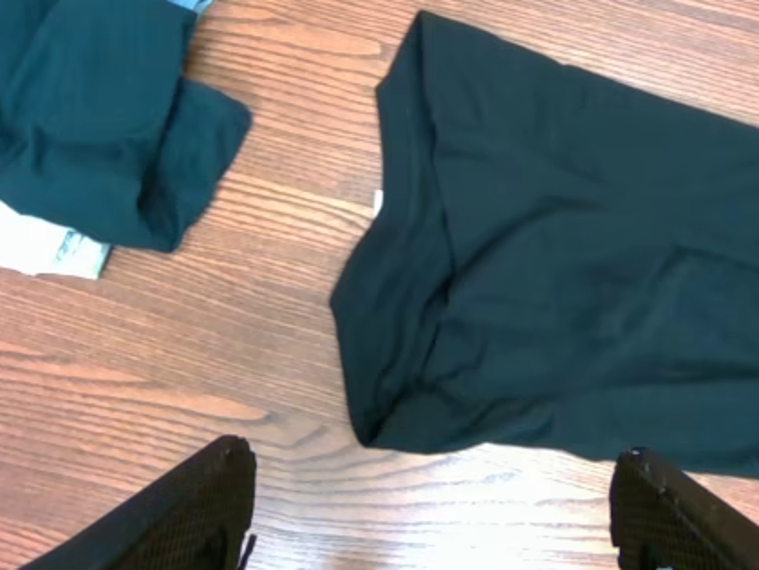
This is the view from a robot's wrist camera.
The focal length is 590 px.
* **lateral correction for the garment near (638, 279):** right
* **the dark cloth near (28, 98) from gripper fingertips (centimetres):** 41
* **TCP approach offset of the garment near (638, 279) (centimetres):** 31
